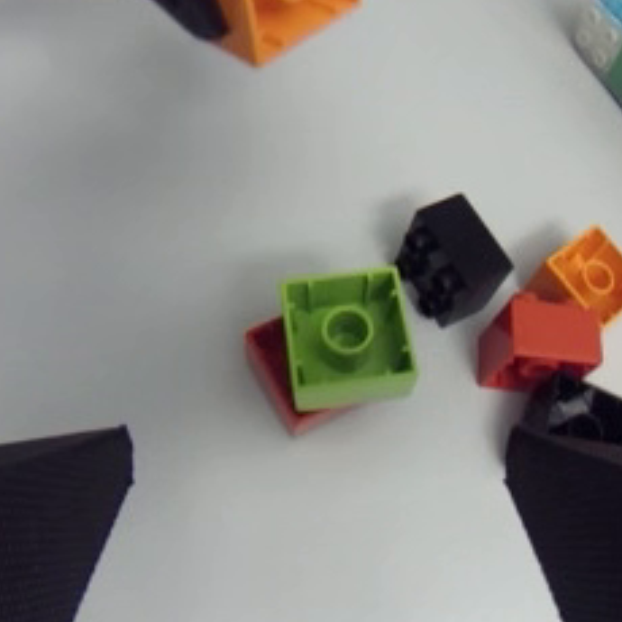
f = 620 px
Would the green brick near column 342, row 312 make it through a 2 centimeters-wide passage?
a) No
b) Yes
a
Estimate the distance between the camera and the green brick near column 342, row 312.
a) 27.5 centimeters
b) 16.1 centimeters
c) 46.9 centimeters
b
